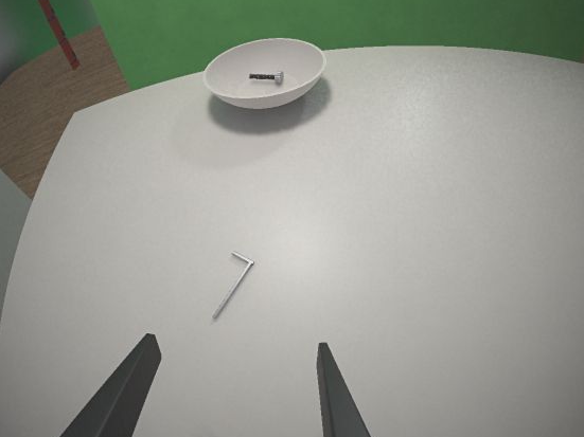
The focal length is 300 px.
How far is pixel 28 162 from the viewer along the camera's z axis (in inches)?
58.34

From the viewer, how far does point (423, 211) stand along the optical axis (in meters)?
0.20

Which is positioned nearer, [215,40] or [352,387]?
[352,387]

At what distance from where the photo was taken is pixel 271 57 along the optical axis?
30.7 cm

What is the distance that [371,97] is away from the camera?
276mm

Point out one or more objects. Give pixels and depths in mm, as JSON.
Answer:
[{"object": "hex key", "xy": [236, 284], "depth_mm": 183}, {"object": "bowl", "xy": [265, 60], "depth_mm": 308}, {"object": "bolt", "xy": [278, 76], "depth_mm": 282}]

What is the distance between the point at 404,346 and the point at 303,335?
6.0 cm

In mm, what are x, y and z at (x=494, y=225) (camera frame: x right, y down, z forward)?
(154, 7, 189)

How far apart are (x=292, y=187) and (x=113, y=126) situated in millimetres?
240

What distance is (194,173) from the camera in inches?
9.50

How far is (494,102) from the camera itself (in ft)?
0.87

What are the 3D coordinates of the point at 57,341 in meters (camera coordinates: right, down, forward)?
(-0.181, 0.098, 0.167)

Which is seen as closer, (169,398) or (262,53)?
(169,398)

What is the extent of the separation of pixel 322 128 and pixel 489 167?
0.508 feet

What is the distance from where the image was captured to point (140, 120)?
0.29m

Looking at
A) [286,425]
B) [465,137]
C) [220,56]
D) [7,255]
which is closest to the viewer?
[286,425]

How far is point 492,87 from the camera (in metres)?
0.28

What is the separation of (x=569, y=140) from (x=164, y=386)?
454mm
